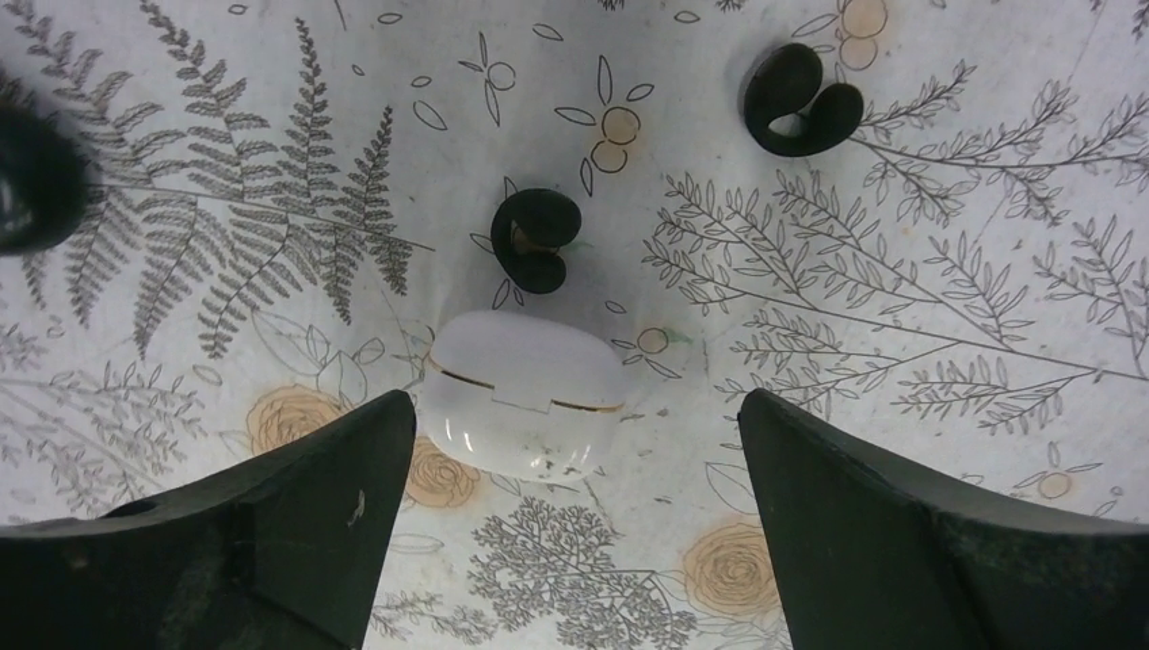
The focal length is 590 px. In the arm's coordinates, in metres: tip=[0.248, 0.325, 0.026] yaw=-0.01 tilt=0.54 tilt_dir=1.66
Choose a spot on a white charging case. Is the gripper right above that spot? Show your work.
White charging case: at (525, 385)
Going straight down, the gripper lands at: (577, 397)
Gap right in the picture ≈ -0.013 m
Gap up in the picture ≈ 0.004 m
Picture right, in the arm's axes = (cos(yaw), sin(yaw)) = (cos(-0.01), sin(-0.01)) = (1.000, -0.010)
Picture up, in the arm's axes = (-sin(yaw), cos(yaw)) = (0.010, 1.000)
Move = gap right × picture right + gap up × picture up = -0.013 × (1.000, -0.010) + 0.004 × (0.010, 1.000) = (-0.013, 0.004) m
Target = tip + move = (0.248, 0.325) + (-0.013, 0.004) = (0.235, 0.329) m
Length of the move = √((-0.013)² + 0.004²) = 0.014 m
Lined up (within 0.02 m)? 0.014 < 0.02, so yes
